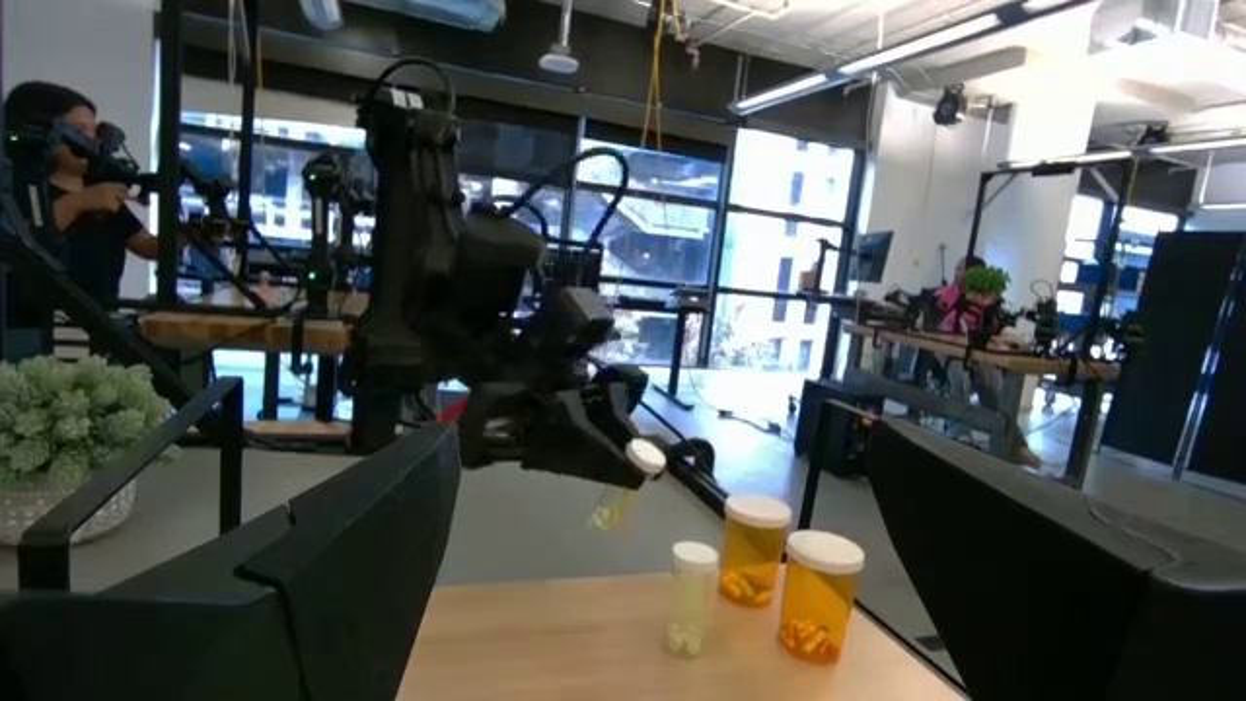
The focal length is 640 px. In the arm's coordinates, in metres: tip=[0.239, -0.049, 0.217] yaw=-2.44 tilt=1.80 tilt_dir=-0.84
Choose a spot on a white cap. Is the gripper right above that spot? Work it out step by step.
White cap: pixel (824, 552)
Where the gripper would land: below the image
Gap right in the image ≈ 0.131 m
Gap up in the image ≈ 0.256 m
Image right, in the arm's axes = (cos(yaw), sin(yaw)) = (cos(-2.44), sin(-2.44)) = (-0.764, -0.645)
Image up, in the arm's axes = (-sin(yaw), cos(yaw)) = (0.645, -0.764)
Move = gap right · image right + gap up · image up = 0.131 · (-0.764, -0.645) + 0.256 · (0.645, -0.764) = (0.065, -0.280) m
New position = tip + move = (0.239, -0.049) + (0.065, -0.280) = (0.304, -0.329) m
Distance to move = √(0.065² + (-0.280)²) = 0.287 m
Lined up (within 0.02 m)? 0.287 ≥ 0.02, so no
